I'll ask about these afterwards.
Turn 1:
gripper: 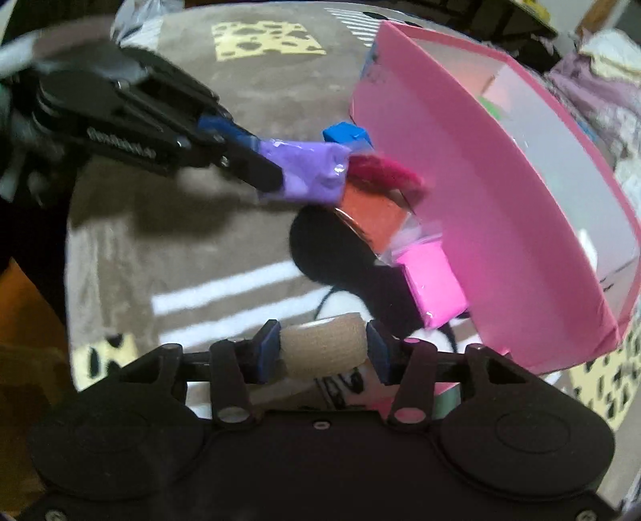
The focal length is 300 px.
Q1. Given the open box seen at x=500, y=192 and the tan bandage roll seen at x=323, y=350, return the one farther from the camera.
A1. The open box.

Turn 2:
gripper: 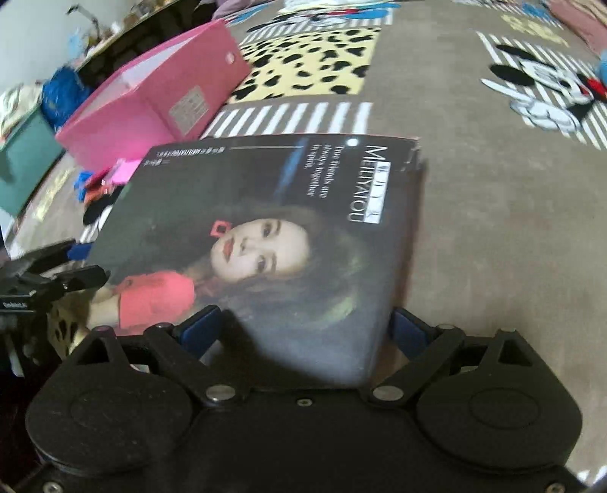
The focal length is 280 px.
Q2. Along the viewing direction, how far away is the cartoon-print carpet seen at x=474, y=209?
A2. About 17.1 cm.

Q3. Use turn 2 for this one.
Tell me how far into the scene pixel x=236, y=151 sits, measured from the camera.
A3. About 21.8 cm.

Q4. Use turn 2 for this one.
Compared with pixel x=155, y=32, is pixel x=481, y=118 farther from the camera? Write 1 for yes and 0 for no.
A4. 0

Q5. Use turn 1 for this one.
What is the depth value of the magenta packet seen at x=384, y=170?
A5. About 20.0 cm.

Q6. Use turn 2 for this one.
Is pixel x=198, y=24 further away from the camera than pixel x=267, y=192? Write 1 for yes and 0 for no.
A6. 1

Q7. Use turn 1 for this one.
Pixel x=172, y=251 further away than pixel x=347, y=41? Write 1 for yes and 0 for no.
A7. 0

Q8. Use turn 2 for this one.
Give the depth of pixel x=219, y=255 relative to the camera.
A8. About 17.4 cm.

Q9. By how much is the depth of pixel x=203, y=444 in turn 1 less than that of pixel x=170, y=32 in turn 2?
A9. 151.5 cm.

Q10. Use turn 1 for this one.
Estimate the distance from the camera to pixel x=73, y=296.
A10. About 15.0 cm.

